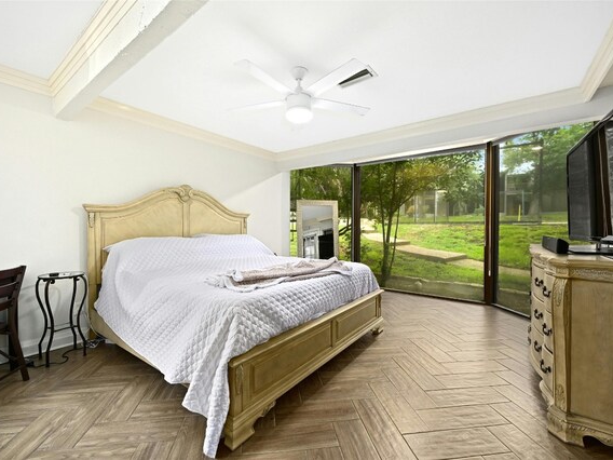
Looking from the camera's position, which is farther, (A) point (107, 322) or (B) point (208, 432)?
(A) point (107, 322)

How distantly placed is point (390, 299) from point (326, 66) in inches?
134

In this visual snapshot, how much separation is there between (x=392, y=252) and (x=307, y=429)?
145 inches

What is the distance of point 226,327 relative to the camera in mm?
1535

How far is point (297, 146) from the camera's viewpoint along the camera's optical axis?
14.7 feet

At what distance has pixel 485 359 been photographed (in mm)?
2511

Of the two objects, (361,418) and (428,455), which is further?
(361,418)

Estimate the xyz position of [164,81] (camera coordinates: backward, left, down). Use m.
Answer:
(-2.42, 1.21, -1.26)

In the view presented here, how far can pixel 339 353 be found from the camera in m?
2.53

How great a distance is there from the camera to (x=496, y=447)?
60.1 inches

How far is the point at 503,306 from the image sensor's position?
3877mm

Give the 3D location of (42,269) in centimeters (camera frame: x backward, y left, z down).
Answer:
(-246, 232, 34)

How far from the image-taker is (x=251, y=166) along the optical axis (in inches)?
177

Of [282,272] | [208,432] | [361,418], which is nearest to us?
[208,432]

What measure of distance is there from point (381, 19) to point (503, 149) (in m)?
2.96

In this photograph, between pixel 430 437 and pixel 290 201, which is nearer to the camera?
pixel 430 437

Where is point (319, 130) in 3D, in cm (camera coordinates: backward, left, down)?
(-369, -17, -128)

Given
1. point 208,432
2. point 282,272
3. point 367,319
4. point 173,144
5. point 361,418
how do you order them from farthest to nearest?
point 173,144 > point 367,319 > point 282,272 > point 361,418 > point 208,432

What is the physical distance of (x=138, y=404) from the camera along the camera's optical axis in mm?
1810

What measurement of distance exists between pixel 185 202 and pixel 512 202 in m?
4.09

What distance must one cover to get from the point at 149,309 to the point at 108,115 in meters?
2.14

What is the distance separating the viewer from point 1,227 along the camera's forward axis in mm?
2225

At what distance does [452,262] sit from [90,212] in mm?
4658
